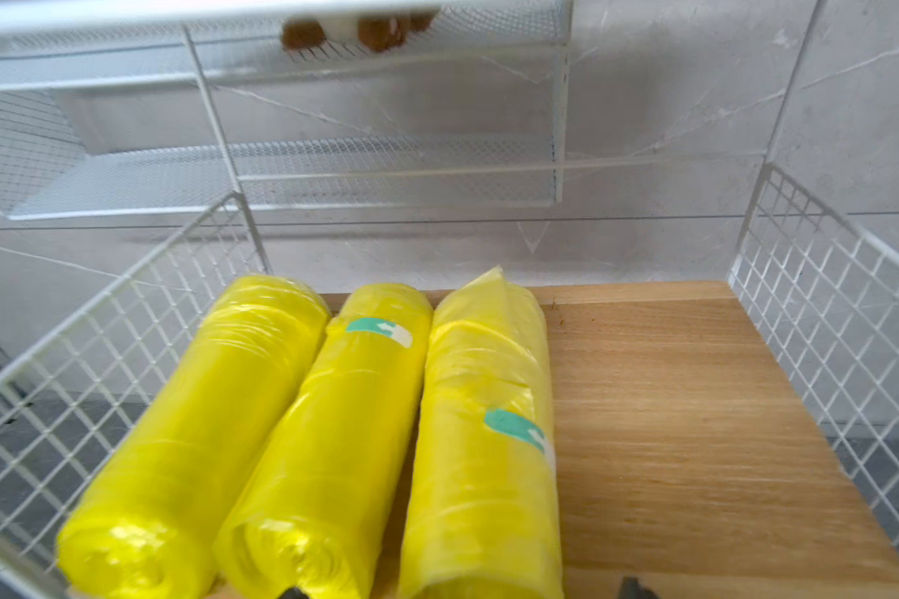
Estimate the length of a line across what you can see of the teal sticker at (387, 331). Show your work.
Actual span ≈ 2.7 cm
Edge pixels: (351, 321), (413, 338)
Apparent span = √((413 − 351)² + (338 − 321)²) = 64 px
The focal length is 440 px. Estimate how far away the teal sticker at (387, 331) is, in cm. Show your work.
Depth = focal length × actual span ÷ apparent span = 440 × 2.7 ÷ 64 = 18.6 cm
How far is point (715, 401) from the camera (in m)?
0.200
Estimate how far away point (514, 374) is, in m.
0.159
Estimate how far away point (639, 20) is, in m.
0.317
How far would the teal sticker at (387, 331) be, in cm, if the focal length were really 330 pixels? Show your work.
Depth = focal length × actual span ÷ apparent span = 330 × 2.7 ÷ 64 = 13.9 cm
